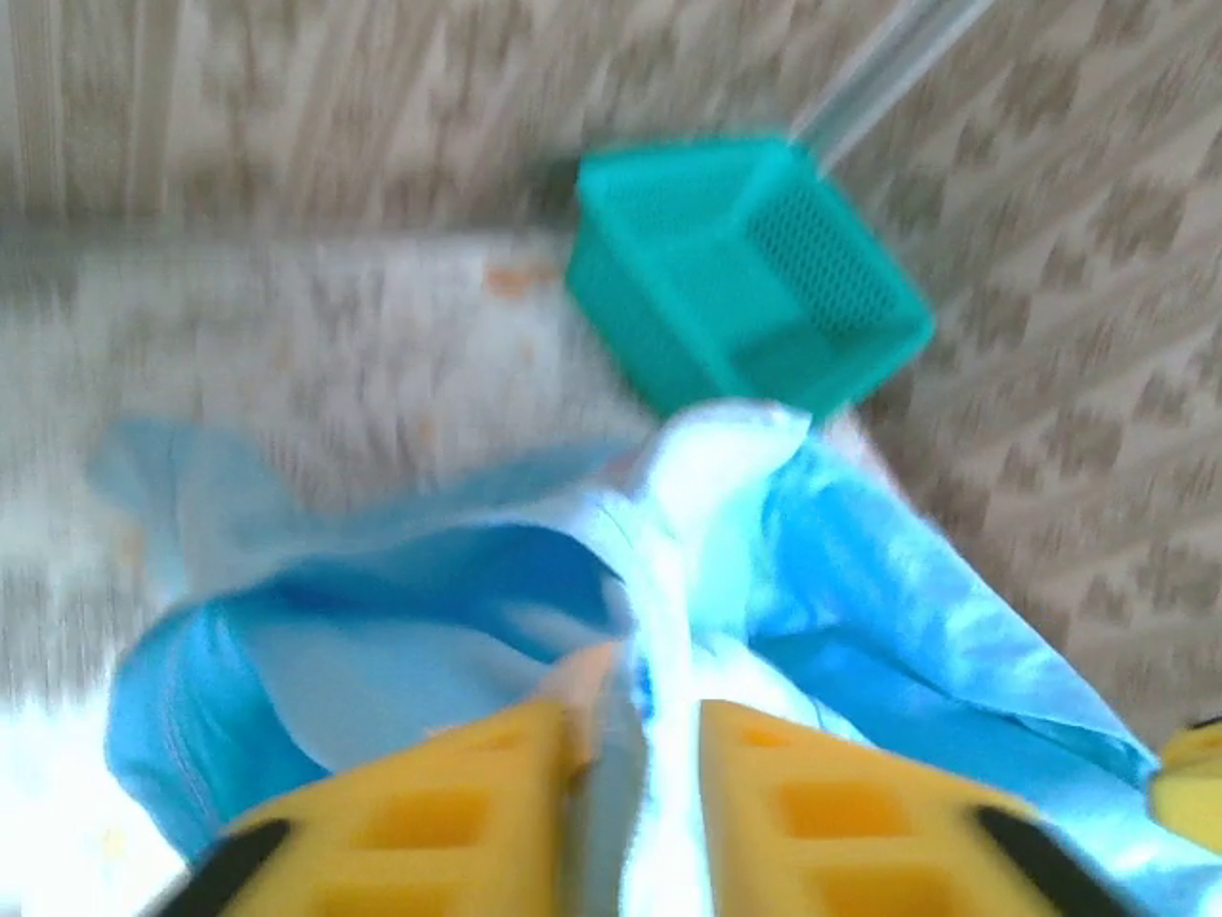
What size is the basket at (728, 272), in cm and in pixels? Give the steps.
Real size ≈ 27.0 cm
Edge pixels: (627, 151), (833, 409)
Apparent size = √((833 − 627)² + (409 − 151)²) = 330 px
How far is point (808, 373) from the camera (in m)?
0.739
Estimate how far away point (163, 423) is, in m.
0.405
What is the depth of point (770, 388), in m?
0.708
